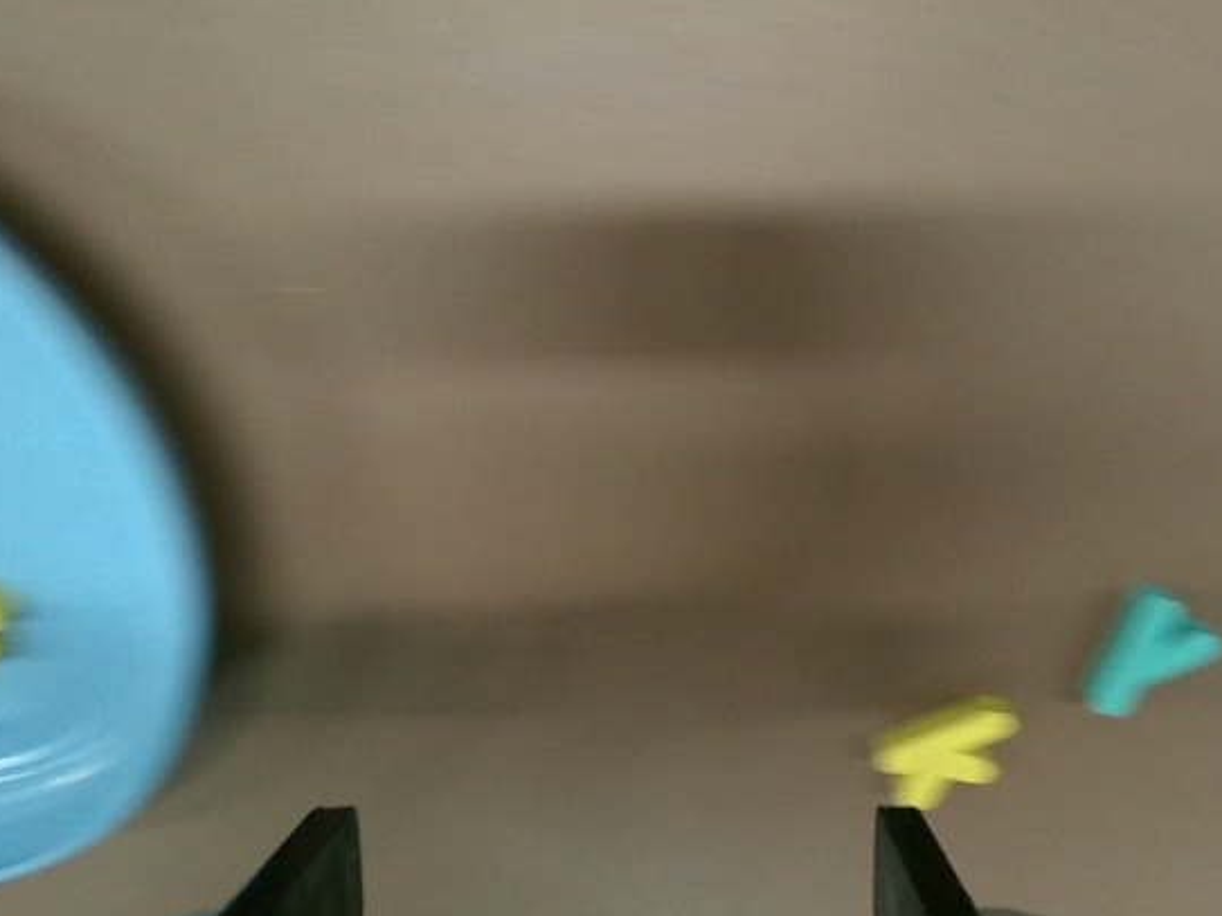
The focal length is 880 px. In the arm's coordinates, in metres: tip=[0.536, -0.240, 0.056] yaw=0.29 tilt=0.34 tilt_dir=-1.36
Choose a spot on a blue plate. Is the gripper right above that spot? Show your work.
Blue plate: pixel (70, 514)
Going straight down, the gripper lands at: (639, 639)
Gap right in the picture ≈ -0.131 m
Gap up in the picture ≈ 0.040 m
Picture right, in the arm's axes = (cos(yaw), sin(yaw)) = (cos(0.29), sin(0.29)) = (0.958, 0.286)
Picture up, in the arm's axes = (-sin(yaw), cos(yaw)) = (-0.286, 0.958)
Move = gap right · picture right + gap up · picture up = -0.131 · (0.958, 0.286) + 0.040 · (-0.286, 0.958) = (-0.137, 0.001) m
New position = tip + move = (0.536, -0.240) + (-0.137, 0.001) = (0.399, -0.239) m
Distance to move = √((-0.137)² + 0.001²) = 0.137 m
Lined up (within 0.02 m)? 0.137 ≥ 0.02, so no
